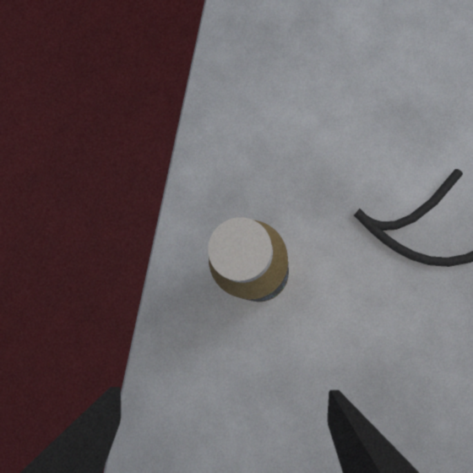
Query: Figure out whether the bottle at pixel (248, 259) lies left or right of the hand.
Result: right
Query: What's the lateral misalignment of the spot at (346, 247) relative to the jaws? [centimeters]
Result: 8.9 centimeters to the right
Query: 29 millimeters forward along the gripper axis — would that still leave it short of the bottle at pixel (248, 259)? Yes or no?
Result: yes
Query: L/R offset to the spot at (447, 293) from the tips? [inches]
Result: 6.1 inches to the right
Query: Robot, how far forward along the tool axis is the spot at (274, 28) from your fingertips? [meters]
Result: 0.236 meters
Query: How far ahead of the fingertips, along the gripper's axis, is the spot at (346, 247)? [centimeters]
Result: 16.9 centimeters
